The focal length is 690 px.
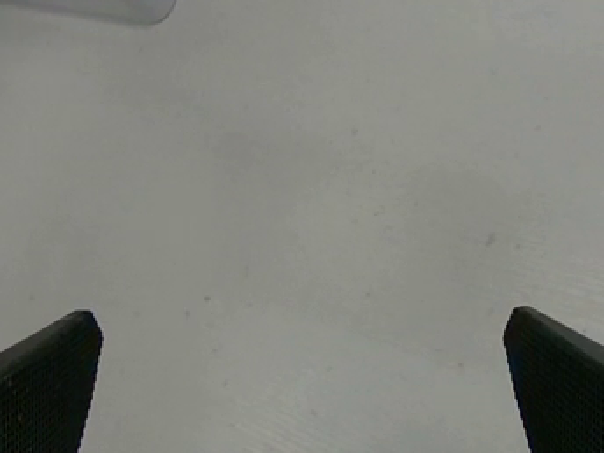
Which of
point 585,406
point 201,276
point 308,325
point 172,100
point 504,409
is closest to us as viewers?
point 585,406

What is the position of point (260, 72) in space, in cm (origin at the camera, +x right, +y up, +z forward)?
(-2.6, 9.7, 43.9)

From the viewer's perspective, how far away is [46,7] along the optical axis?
1.711ft

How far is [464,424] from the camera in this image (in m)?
0.350

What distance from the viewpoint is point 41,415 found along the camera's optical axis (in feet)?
0.384

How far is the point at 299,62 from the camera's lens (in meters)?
0.431

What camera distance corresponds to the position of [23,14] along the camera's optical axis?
53.0cm

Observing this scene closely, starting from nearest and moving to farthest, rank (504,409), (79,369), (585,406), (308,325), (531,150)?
(585,406)
(79,369)
(504,409)
(531,150)
(308,325)

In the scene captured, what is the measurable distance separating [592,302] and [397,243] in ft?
0.344

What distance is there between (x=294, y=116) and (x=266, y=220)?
6.6cm

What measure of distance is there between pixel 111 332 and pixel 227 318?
8.3cm

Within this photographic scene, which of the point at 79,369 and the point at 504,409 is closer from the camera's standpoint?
the point at 79,369

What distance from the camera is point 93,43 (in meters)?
0.496

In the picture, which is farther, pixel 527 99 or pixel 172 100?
pixel 172 100

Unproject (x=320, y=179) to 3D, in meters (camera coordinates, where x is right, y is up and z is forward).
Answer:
(0.011, 0.027, 0.408)

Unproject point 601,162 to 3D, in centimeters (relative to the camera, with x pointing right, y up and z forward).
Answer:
(15.4, 3.3, 35.2)

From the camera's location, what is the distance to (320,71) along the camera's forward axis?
424mm

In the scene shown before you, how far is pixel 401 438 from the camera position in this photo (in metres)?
0.360

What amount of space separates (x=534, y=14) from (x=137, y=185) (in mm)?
265

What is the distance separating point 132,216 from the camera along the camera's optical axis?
0.452 meters

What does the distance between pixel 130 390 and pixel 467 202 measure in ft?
0.760

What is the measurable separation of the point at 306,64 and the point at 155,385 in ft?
0.713

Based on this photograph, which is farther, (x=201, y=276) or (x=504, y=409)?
(x=201, y=276)
